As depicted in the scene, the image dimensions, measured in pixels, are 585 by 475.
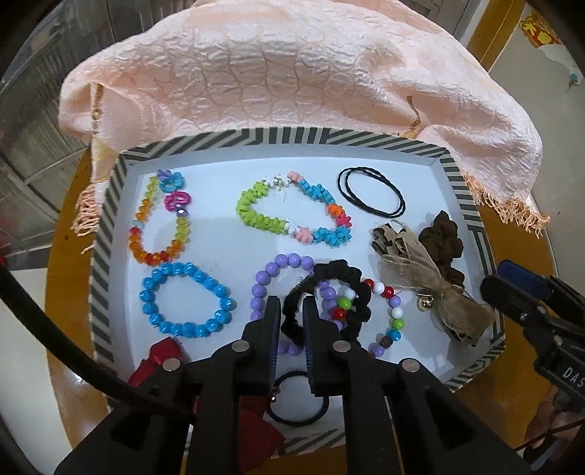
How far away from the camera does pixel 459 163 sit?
0.773ft

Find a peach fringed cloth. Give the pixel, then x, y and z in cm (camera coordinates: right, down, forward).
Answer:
[274,73], at (-1.7, -15.2, 15.5)

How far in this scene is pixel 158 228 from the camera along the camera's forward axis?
15.7cm

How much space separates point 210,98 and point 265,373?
22.3 centimetres

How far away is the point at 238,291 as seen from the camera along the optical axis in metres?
0.151

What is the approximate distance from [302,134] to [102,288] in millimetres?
194

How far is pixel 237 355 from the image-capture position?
72 millimetres

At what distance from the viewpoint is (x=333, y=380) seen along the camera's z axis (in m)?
0.066

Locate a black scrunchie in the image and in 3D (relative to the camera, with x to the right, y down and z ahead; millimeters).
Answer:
[351,292], at (40, 33, 151)

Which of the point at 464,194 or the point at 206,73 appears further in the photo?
the point at 464,194

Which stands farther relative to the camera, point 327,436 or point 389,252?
point 389,252

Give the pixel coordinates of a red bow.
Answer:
[161, 358]

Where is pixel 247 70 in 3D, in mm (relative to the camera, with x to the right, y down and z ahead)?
(-39, -151, 148)

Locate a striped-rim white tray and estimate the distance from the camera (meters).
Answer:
(109, 234), 0.127 meters

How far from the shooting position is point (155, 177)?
0.155m

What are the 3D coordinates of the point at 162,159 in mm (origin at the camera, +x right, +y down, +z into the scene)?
(-112, -74, 160)

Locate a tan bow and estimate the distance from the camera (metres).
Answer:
(431,263), 0.147 metres

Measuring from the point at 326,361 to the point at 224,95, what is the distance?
0.223 meters

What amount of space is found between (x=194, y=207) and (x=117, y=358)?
0.133 m

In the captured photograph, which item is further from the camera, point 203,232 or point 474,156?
point 474,156

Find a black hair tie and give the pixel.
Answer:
[299,398]

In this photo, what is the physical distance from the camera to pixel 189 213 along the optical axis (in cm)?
16.5

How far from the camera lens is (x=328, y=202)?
0.578 feet
